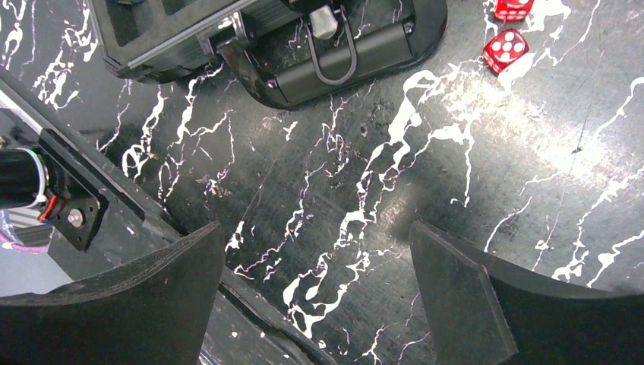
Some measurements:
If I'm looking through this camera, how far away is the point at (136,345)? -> Along the camera's viewing axis, the point at (136,345) is 7.7 cm out.
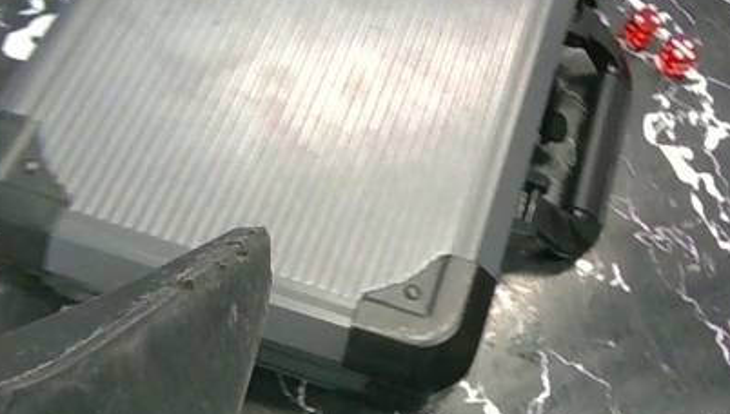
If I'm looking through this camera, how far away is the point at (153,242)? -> Along the camera's viewing axis, the point at (153,242) is 30.7 cm out.
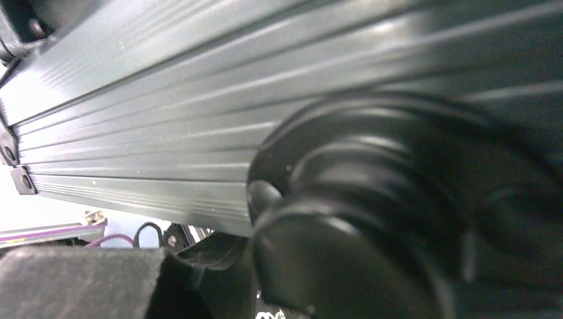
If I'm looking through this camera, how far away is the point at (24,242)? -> Along the camera's viewing axis, the point at (24,242) is 55.8 cm out.
